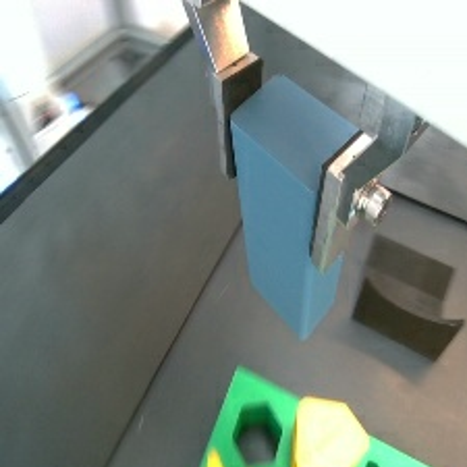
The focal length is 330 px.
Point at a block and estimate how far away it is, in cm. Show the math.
Pixel: (328, 441)
Endpoints: (293, 454), (364, 454)
Size in pixels = 364 - 293 = 71 px
True size ~ 6.2 cm
Depth = focal length * true size / size in pixels = 330 * 6.2 / 71 = 28.8 cm
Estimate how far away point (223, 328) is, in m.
0.455
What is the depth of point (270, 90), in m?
0.149
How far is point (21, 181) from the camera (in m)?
0.351
